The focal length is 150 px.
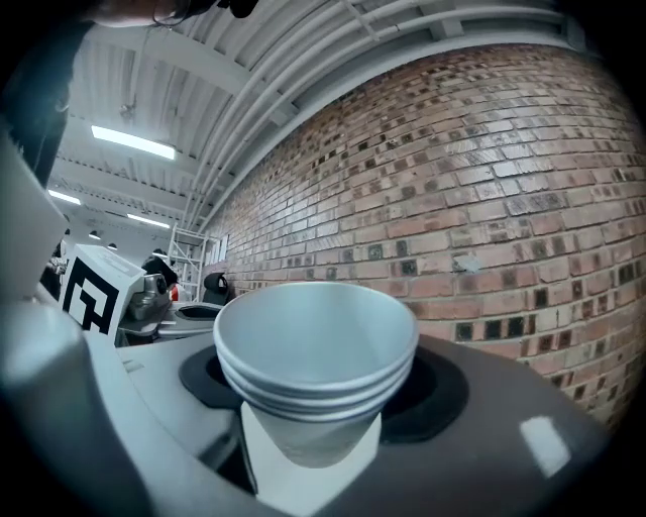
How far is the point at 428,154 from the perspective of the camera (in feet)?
1.253

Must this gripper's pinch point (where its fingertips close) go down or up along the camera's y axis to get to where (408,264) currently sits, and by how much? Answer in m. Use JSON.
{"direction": "up", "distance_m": 0.026}

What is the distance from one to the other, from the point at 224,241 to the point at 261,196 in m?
0.812

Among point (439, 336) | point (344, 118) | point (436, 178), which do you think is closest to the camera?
point (439, 336)

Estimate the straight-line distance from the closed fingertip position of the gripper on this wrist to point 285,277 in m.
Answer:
0.638

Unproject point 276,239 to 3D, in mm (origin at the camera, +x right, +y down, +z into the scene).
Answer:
(-254, -82, 835)

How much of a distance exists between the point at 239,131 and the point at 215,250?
142.5 centimetres

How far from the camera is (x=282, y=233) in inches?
31.71

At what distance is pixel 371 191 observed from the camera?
50.1 cm

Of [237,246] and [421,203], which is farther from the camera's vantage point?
[237,246]

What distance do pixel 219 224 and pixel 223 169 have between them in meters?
0.759

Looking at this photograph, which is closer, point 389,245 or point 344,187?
point 389,245

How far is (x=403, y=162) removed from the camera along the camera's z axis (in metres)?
0.438

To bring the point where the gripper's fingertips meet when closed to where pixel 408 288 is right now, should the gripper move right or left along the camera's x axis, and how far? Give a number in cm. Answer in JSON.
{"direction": "right", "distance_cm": 24.4}

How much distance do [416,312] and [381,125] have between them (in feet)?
2.388

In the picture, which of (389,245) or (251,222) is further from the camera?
(251,222)

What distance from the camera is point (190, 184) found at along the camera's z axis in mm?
2217

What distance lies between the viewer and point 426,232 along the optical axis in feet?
1.211

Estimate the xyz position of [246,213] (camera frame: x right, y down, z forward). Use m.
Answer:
(-0.654, -0.359, 1.238)

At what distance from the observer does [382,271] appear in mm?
434

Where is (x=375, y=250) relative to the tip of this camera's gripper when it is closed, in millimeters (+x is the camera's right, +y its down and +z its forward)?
(177, -64, 351)

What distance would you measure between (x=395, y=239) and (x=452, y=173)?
0.890ft

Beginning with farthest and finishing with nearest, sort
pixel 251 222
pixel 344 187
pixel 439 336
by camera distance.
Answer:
1. pixel 251 222
2. pixel 344 187
3. pixel 439 336

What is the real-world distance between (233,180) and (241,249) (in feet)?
4.853

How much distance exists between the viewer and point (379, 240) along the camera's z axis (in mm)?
459

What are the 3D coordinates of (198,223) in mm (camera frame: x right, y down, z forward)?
(-3279, -820, 3379)

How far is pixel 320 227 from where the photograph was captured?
2.069ft
